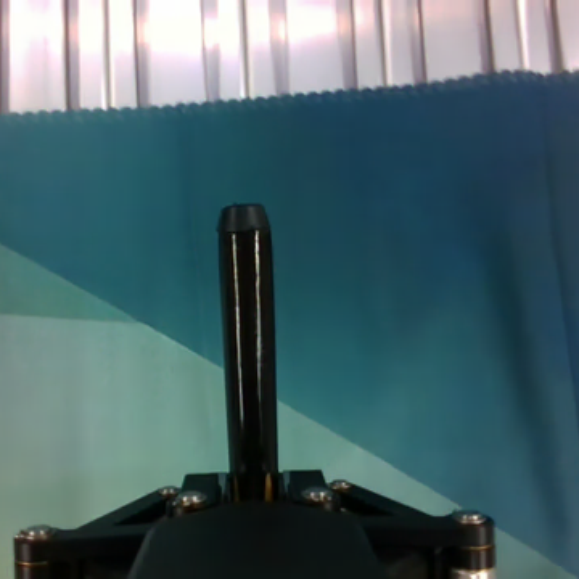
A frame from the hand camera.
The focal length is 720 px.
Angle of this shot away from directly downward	9 degrees
